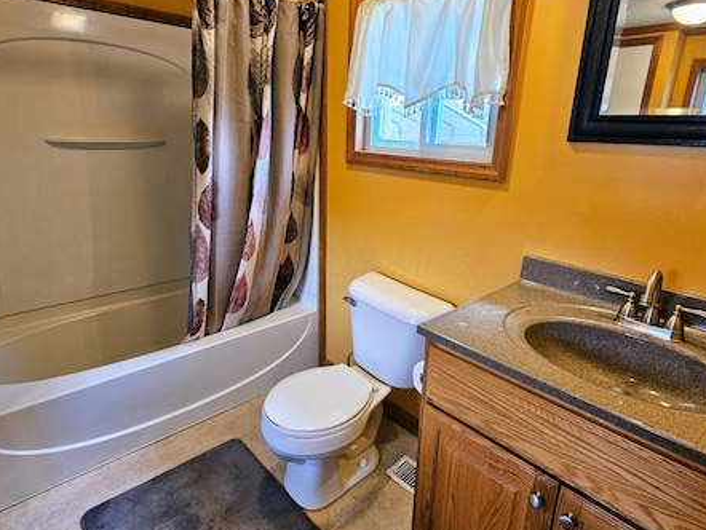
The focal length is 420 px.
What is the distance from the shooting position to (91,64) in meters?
2.07

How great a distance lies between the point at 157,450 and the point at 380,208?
4.59 ft

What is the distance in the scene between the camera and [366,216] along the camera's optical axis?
1.89 metres

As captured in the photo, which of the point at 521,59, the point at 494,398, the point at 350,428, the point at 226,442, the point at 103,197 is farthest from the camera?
the point at 103,197

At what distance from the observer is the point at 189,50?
228 cm

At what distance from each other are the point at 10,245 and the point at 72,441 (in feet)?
3.34

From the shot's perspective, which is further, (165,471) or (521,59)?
(165,471)

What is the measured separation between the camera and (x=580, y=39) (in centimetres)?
113

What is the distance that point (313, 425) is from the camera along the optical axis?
1.43 m

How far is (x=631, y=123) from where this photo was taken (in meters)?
1.08

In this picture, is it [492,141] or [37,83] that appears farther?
[37,83]

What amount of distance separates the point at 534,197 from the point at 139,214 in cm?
204

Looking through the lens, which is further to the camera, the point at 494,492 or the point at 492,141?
the point at 492,141

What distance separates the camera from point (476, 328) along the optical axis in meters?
1.05

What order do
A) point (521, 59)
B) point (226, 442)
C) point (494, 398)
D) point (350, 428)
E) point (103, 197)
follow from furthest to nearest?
1. point (103, 197)
2. point (226, 442)
3. point (350, 428)
4. point (521, 59)
5. point (494, 398)

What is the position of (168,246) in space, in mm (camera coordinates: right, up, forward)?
(-1079, 111, 2528)

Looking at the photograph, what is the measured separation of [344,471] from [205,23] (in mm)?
1792

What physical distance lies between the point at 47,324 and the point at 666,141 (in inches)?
103

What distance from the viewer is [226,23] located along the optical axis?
5.28ft

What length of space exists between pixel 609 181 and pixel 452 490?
94cm

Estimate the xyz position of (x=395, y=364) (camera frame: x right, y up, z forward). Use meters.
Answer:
(0.17, -0.38, 1.64)

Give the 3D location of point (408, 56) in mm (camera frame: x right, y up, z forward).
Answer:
(200, 747, 1497)

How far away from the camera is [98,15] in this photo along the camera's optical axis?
1.99 meters
